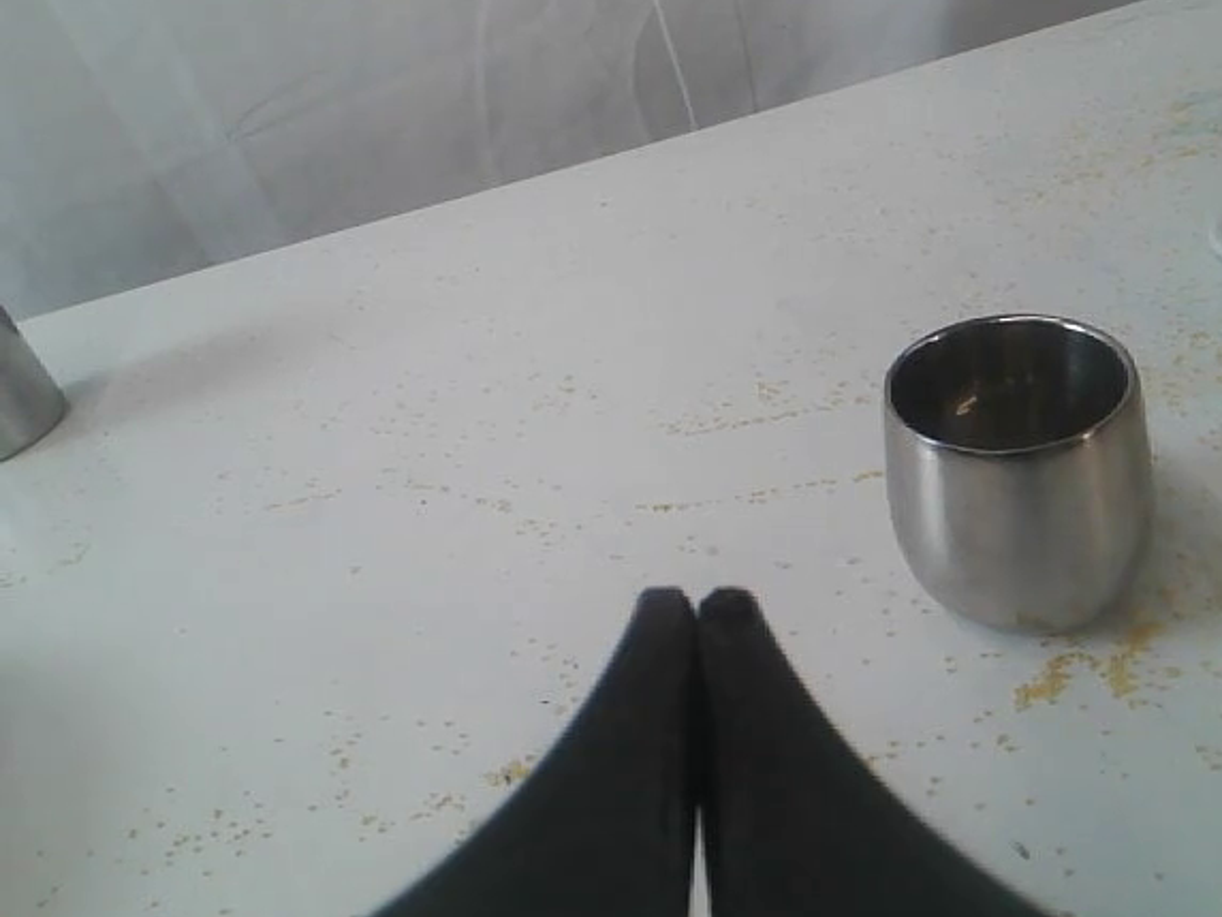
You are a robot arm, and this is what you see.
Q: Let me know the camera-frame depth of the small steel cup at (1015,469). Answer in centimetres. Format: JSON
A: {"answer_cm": 27.2}
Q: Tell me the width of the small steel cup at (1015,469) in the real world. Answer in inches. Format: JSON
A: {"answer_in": 2.8}
